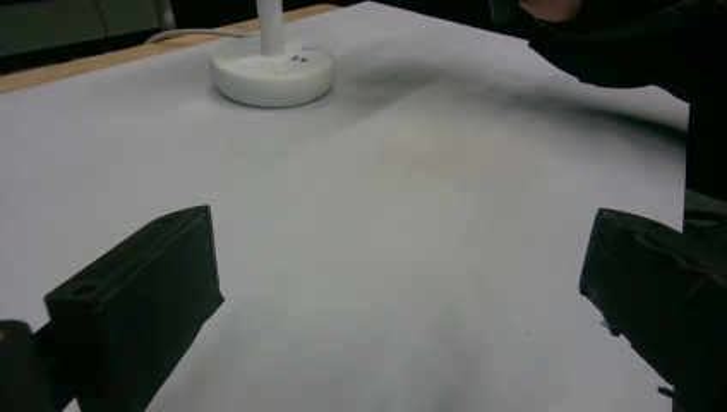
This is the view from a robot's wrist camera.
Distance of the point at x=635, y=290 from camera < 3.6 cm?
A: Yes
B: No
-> B
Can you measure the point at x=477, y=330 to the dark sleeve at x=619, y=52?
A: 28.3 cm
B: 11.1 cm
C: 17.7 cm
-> A
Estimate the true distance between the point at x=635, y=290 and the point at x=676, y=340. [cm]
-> 1.0 cm
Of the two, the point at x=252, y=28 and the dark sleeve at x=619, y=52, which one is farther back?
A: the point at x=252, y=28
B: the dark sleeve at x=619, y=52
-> A
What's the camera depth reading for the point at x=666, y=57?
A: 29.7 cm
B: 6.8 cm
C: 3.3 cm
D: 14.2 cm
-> A
